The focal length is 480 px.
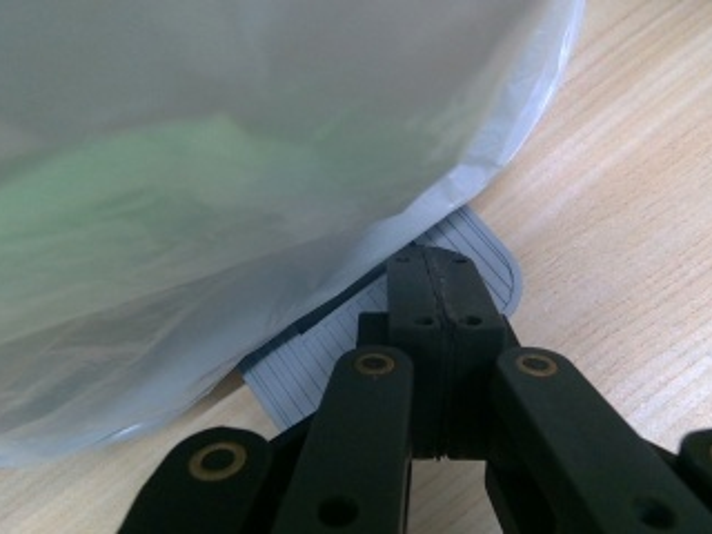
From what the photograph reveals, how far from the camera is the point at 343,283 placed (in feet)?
0.351

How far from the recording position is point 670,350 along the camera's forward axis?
0.109 m

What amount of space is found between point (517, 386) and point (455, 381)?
16mm

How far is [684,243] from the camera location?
0.119 m

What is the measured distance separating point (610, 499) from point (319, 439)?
0.031m

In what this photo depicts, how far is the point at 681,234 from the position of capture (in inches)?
4.71

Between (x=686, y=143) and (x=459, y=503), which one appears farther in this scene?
(x=686, y=143)

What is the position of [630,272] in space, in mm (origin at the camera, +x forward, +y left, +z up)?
(118, -70, -1)

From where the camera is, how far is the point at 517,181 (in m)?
0.134

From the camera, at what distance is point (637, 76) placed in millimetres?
141

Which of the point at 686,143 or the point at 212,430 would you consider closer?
the point at 212,430

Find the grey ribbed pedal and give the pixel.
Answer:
[472, 250]

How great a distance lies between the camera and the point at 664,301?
114mm

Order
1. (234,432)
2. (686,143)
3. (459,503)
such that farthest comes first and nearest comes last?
(686,143), (459,503), (234,432)

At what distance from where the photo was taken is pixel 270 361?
0.126 m

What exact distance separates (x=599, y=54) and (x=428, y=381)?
127 mm

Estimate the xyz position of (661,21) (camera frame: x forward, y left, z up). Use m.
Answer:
(0.147, -0.098, 0.079)

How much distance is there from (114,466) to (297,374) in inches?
2.13
